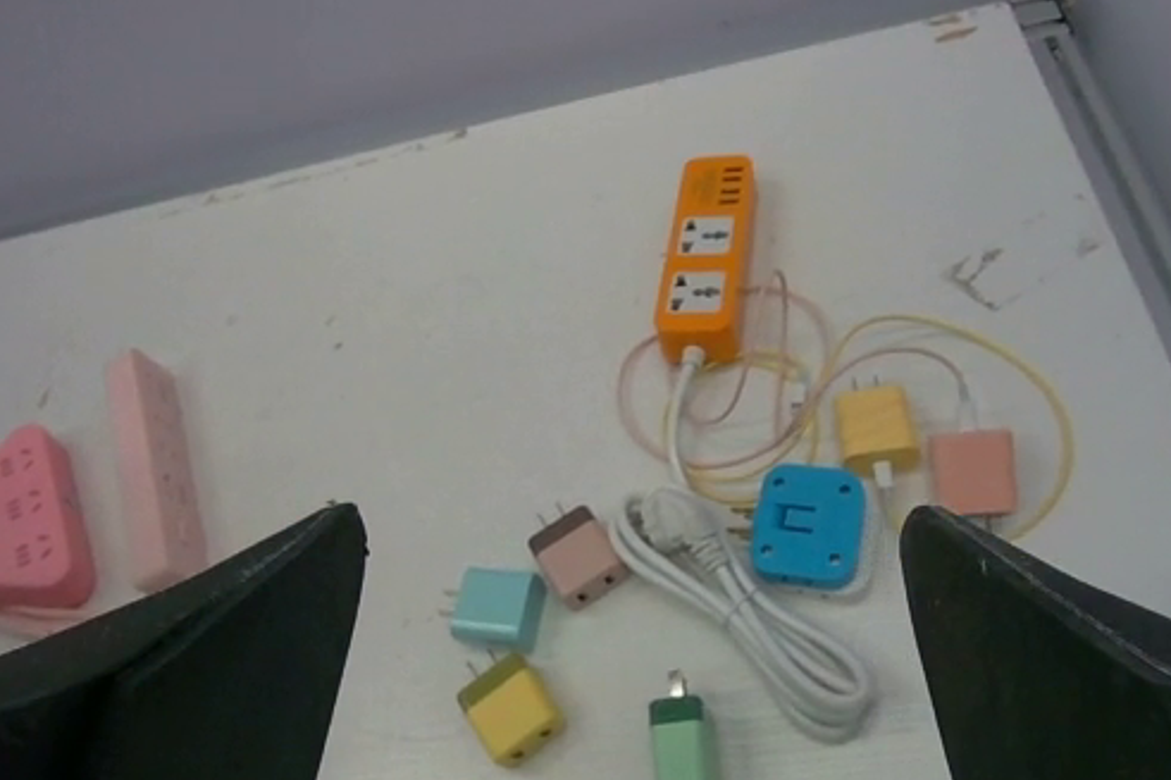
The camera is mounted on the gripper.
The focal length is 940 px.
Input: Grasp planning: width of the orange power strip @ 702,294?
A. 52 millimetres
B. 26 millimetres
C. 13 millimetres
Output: A. 52 millimetres
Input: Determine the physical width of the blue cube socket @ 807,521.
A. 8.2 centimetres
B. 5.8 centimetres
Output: B. 5.8 centimetres
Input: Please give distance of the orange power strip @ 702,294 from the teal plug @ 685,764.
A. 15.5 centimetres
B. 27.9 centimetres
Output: B. 27.9 centimetres
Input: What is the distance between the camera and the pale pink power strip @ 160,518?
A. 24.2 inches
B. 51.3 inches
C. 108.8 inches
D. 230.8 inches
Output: A. 24.2 inches
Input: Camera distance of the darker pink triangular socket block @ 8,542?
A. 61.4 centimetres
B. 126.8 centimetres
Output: A. 61.4 centimetres
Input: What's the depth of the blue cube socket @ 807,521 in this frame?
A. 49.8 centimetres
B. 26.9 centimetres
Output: A. 49.8 centimetres
